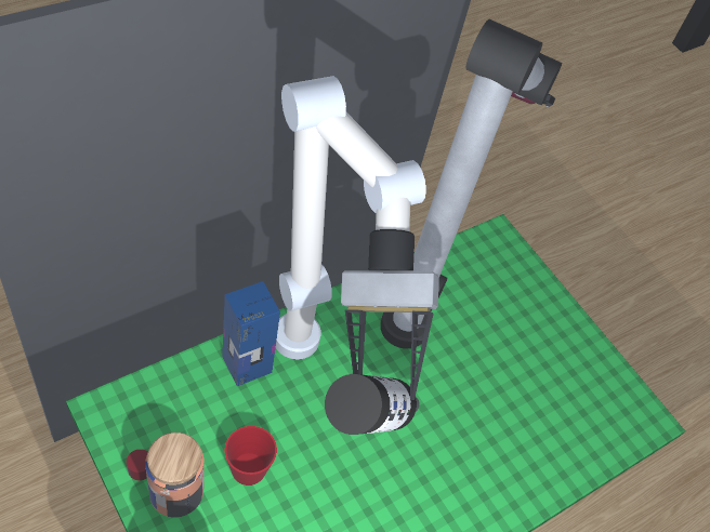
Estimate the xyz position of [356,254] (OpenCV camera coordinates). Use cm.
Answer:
(0.4, -3.0, 229.3)

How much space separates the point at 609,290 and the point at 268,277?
3.861ft

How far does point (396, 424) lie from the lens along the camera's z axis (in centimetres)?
119.0

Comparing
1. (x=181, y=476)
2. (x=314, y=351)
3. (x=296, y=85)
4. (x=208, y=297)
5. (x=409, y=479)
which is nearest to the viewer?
(x=296, y=85)

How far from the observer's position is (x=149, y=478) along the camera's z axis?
4.257 ft

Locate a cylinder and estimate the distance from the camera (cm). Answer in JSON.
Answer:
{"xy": [136, 464], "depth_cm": 140.0}

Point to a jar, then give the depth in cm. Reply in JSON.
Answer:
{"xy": [174, 474], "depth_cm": 128.3}

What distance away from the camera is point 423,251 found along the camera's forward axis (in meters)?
1.440

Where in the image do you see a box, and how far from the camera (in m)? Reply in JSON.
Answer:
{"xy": [250, 332], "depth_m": 1.410}

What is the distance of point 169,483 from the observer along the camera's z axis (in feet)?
4.209

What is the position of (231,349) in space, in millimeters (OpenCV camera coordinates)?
(-213, 144, 1493)

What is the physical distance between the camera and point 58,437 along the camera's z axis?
2.176m

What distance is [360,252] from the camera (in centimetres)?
229.7

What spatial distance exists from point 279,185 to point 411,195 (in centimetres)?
64.9

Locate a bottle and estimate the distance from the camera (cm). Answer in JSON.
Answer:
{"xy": [369, 404], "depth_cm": 108.7}

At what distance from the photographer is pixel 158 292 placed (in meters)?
1.921

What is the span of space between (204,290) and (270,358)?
547mm

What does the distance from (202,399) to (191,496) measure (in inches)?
8.53

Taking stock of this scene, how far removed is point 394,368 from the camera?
5.286ft

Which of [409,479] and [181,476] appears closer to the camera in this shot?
[181,476]

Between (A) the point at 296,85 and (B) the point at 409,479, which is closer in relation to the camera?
(A) the point at 296,85
